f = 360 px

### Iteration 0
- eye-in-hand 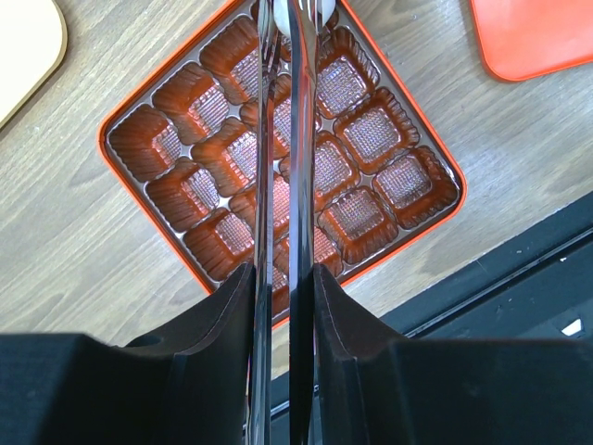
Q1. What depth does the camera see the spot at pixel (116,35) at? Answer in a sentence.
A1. The camera sees the spot at pixel (116,35) at a depth of 28.3 cm.

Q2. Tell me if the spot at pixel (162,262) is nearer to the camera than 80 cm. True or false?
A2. true


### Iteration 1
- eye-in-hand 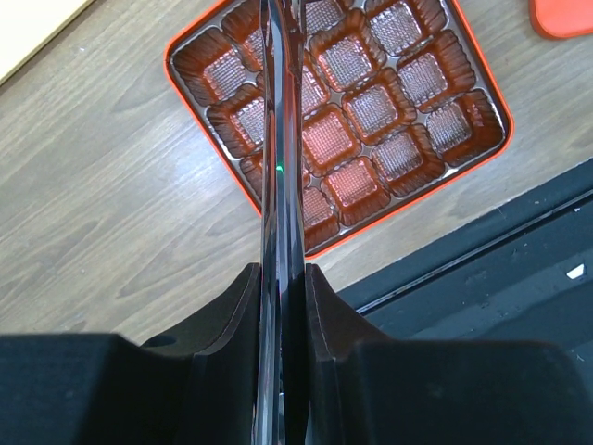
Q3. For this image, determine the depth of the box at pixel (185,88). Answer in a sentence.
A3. Measured from the camera, the box at pixel (185,88) is 25.4 cm away.

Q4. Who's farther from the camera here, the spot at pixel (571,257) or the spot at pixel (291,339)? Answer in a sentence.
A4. In terms of distance to the camera, between the spot at pixel (571,257) and the spot at pixel (291,339) the larger belongs to the spot at pixel (571,257).

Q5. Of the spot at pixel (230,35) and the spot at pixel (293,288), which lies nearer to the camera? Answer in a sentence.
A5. Of the spot at pixel (293,288) and the spot at pixel (230,35), the one nearer the lens is the spot at pixel (293,288).

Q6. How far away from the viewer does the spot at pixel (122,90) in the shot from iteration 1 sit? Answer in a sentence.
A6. The estimated depth of the spot at pixel (122,90) in the shot from iteration 1 from the camera is 31.2 cm.

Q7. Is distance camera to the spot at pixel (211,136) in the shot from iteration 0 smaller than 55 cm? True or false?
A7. true

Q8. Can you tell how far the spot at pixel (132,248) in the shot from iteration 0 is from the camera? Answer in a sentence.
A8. Along the camera's viewing axis, the spot at pixel (132,248) in the shot from iteration 0 is 32.2 cm out.

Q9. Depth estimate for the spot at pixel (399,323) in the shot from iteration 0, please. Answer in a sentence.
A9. The photo places the spot at pixel (399,323) in the shot from iteration 0 at a depth of 30.6 cm.

